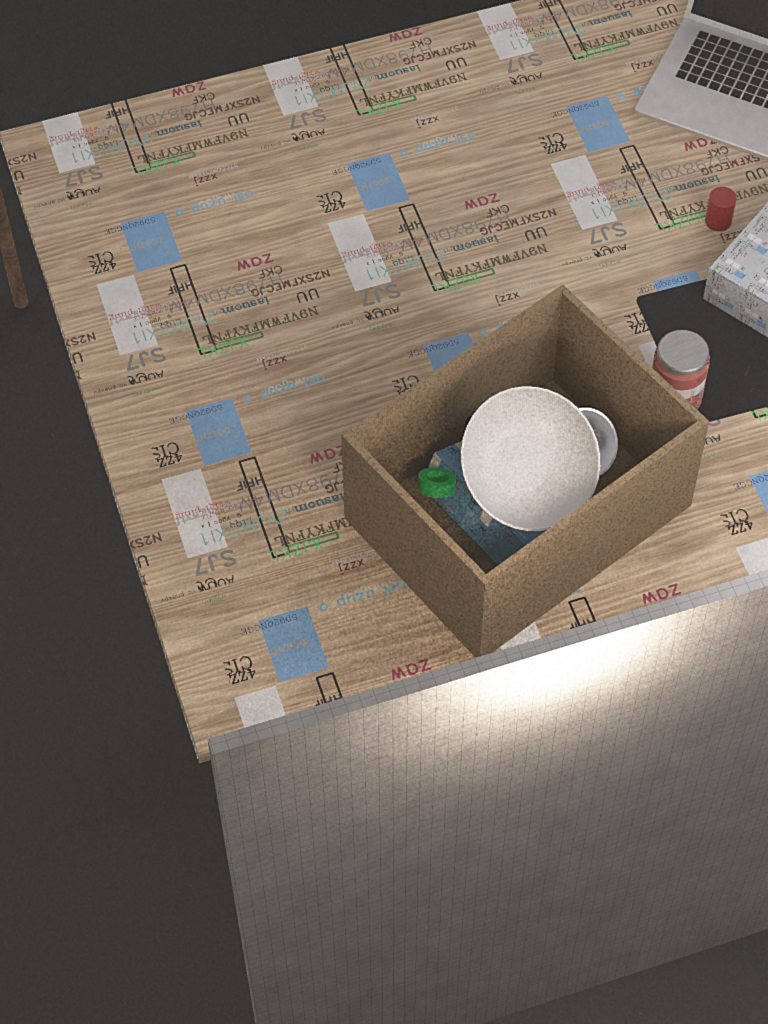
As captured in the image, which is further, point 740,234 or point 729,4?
point 729,4

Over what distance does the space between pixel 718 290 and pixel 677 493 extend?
0.392m

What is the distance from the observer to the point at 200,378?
130.70 inches

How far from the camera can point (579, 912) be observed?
3.359 m

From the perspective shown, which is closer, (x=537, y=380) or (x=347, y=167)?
(x=537, y=380)

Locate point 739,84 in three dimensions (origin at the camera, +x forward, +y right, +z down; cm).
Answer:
(359.8, 57.6, -69.3)

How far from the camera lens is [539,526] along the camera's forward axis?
3.008 metres

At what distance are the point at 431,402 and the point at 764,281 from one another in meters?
0.579

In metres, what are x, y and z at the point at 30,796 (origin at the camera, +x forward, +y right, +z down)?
(3.880, -0.618, 0.497)

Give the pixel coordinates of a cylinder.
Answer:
(720, 209)

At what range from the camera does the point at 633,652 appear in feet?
8.645

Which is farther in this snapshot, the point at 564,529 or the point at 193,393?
the point at 193,393

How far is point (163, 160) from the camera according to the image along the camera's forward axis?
3.538m

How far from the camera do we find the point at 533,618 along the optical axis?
3.092m

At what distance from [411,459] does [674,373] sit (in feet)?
1.302

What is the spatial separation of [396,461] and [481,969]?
84.0cm

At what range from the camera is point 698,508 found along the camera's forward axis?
10.493 ft

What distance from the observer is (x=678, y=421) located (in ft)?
10.043

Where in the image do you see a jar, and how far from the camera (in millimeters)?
(683,363), 3180 millimeters
